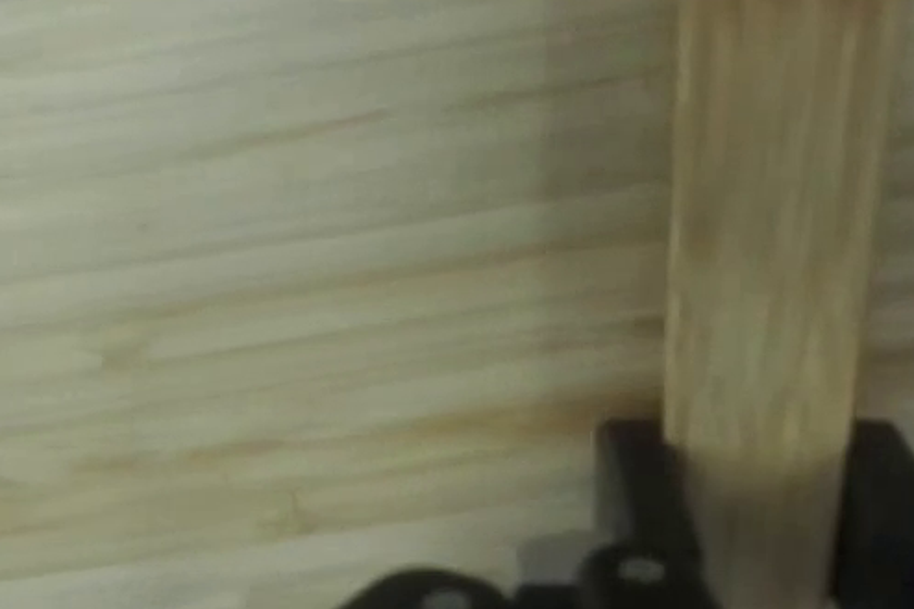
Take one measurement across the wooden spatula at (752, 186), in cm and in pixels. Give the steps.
Physical size ~ 2.2 cm
Opposite edges: (673, 178), (879, 199)
Apparent size = sqrt((879 - 673)**2 + (199 - 178)**2) = 207 px
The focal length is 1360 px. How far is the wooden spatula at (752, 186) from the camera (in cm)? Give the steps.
Depth = focal length * physical size / apparent size = 1360 * 2.2 / 207 = 14.5 cm
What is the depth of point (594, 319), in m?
0.17
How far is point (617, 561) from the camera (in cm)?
13.0
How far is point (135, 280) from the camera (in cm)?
16.7
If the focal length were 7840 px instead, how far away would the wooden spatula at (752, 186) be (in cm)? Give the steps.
Depth = focal length * physical size / apparent size = 7840 * 2.2 / 207 = 83.3 cm
